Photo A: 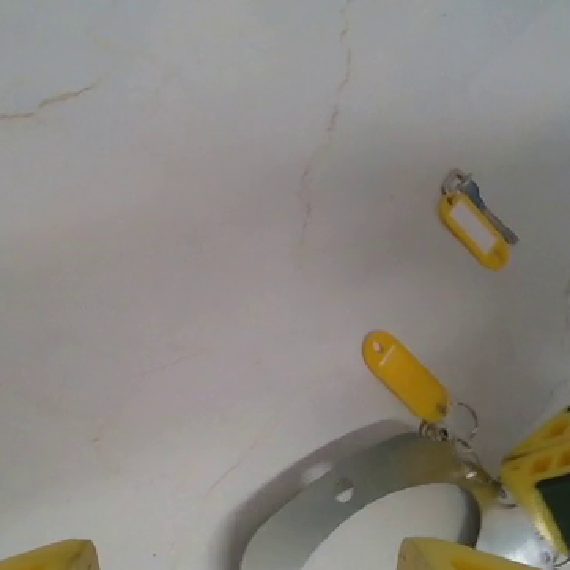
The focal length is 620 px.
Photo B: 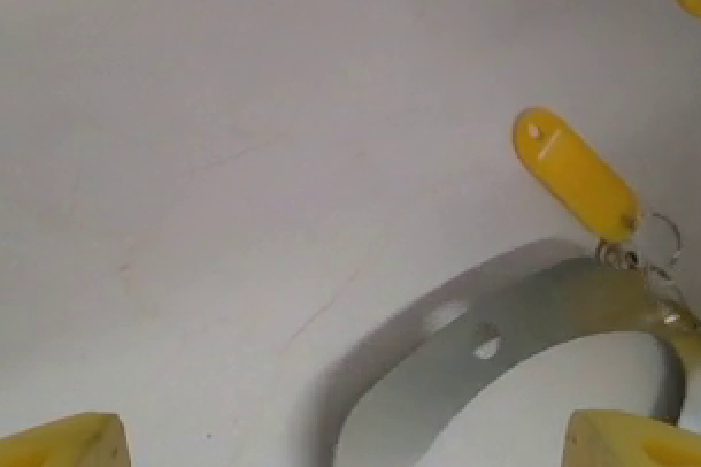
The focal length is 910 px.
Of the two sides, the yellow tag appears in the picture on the right.
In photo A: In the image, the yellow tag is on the right.
